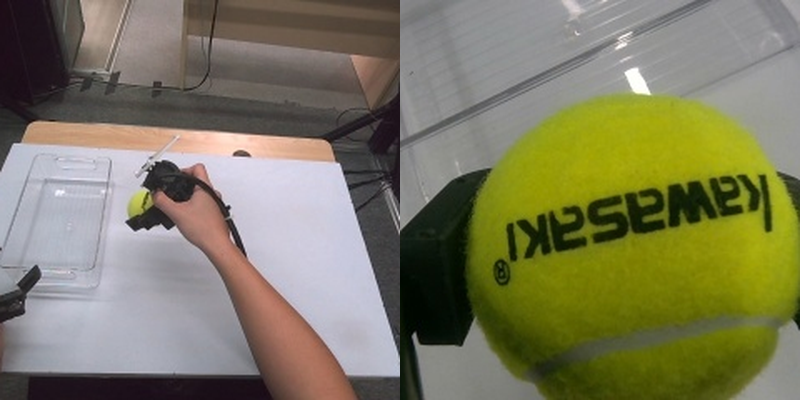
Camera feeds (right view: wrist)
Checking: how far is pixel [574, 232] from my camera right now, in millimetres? 61 millimetres or so.
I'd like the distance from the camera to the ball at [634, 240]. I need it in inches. 2.3 inches.
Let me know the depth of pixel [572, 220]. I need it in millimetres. The depth is 61 millimetres.
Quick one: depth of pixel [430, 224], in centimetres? I'd estimate 7.5 centimetres.
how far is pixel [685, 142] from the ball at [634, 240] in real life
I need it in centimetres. They're about 2.0 centimetres apart.
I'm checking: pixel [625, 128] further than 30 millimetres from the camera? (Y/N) Y
